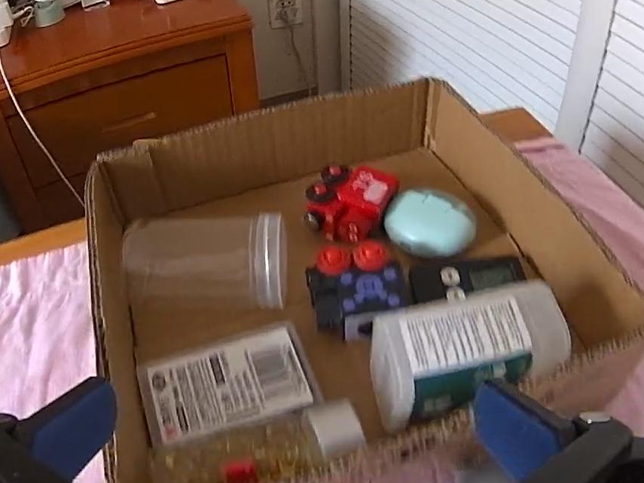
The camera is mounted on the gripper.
### To keep the part of the cardboard box at column 453, row 136 in view, which half of the photo should you cover, the left or right?
left

### If crop_x is updated from the red toy at column 352, row 200's center x to the yellowish bottle at column 250, row 457's center x, does the crop move toward the right or left?
left

